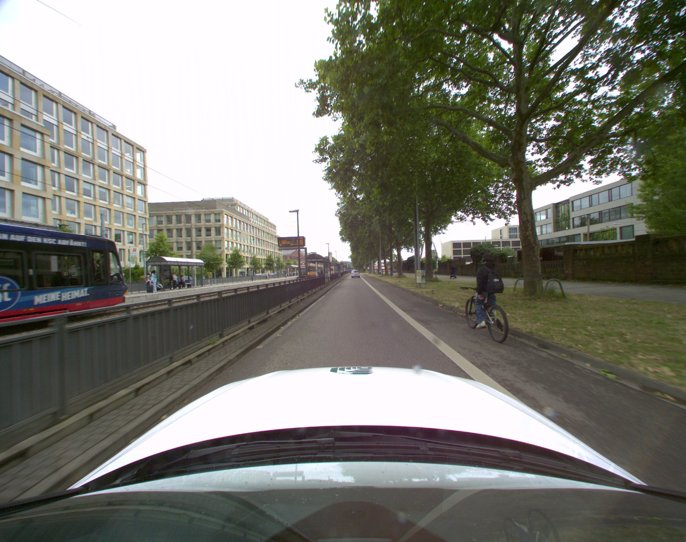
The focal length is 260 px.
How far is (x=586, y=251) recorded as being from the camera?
17.2m

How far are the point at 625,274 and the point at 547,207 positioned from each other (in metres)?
63.8

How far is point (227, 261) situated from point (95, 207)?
81.5 ft

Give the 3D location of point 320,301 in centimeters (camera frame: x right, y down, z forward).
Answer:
(-142, 167, 1363)

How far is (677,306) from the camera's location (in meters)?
6.99

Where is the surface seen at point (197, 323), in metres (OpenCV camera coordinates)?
(-2.63, 0.93, 4.50)

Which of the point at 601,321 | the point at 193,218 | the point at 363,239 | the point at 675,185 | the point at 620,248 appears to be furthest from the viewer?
the point at 193,218

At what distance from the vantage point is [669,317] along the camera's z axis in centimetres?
604

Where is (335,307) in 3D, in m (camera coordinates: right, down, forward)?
(-0.51, 1.57, 10.87)

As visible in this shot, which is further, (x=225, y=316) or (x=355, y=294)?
(x=355, y=294)

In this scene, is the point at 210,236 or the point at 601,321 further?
the point at 210,236

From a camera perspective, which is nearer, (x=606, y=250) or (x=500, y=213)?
(x=606, y=250)

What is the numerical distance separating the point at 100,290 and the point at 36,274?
2.62 meters

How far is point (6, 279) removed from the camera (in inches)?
306

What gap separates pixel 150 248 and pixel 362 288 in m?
34.7

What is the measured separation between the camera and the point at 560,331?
5.35 meters

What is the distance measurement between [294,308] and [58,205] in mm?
54944

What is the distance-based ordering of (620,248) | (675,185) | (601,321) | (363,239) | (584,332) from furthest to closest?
(363,239), (675,185), (620,248), (601,321), (584,332)

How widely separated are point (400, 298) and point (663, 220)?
26.3 m

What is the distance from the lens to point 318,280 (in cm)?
1978

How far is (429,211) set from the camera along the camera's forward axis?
23998 millimetres

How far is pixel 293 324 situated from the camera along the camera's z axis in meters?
7.46

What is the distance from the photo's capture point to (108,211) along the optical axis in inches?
1941
